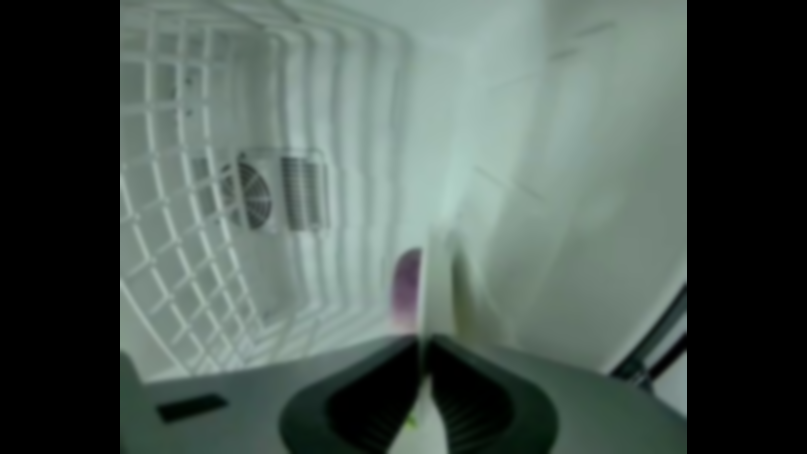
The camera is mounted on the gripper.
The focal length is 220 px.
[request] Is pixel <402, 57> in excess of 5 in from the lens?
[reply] yes
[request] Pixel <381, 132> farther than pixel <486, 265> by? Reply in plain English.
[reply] Taking pixel <486, 265> as the reference, pixel <381, 132> is farther away by 3.1 in.
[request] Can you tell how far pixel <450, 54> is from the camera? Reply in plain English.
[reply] In camera coordinates, pixel <450, 54> has a depth of 6.9 in.
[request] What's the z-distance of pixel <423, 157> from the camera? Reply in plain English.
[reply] Pixel <423, 157> appears at a camera distance of 8.8 in.
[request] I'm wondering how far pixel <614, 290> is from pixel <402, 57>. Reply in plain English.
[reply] The distance of pixel <402, 57> from pixel <614, 290> is about 9.2 in.
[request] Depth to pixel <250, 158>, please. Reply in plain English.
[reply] Pixel <250, 158> is at a depth of 8.7 in.
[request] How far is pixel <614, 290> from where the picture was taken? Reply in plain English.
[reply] The distance between the lens and pixel <614, 290> is 1.9 in.
